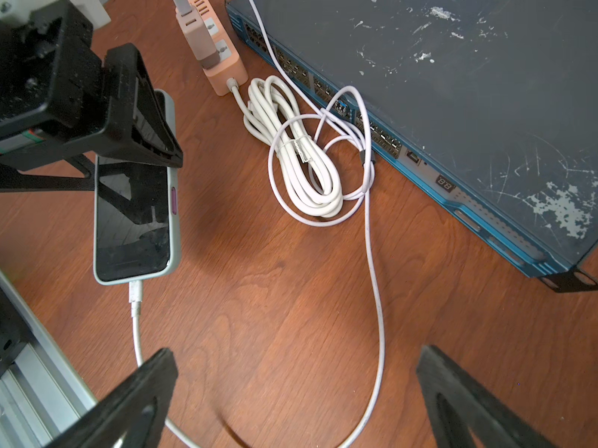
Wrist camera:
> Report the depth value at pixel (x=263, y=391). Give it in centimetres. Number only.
22.7
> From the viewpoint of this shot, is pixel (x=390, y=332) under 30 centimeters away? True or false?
true
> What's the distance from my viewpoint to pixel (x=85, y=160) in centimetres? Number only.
21.6
